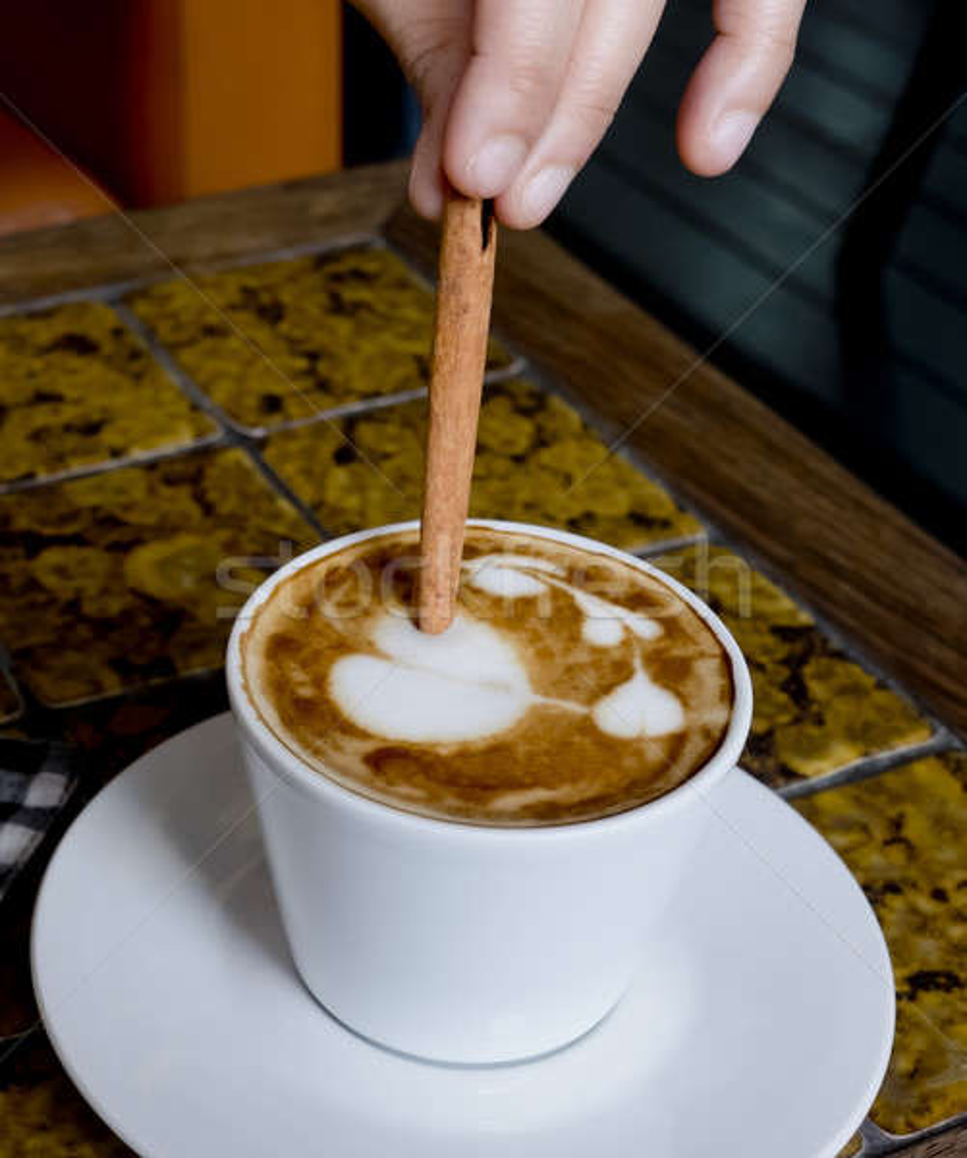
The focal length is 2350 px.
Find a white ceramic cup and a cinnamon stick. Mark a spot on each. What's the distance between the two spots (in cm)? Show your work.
White ceramic cup: at (468, 884), depth ~ 37.5 cm
Cinnamon stick: at (454, 402), depth ~ 39.5 cm
Offset in the image plane ~ 7.8 cm
Depth offset = 39.5 - 37.5 = 2.0 cm
Straight-line distance = sqrt(offset in the image plane**2 + depth offset**2) = sqrt(7.8**2 + 2.0**2) = 8.1 cm
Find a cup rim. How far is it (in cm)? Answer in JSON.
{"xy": [469, 828], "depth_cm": 36.8}
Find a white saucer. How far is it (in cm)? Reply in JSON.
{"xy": [317, 1087], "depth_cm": 38.6}
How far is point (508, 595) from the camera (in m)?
0.425
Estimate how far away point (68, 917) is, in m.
0.407
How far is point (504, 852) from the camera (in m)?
0.369
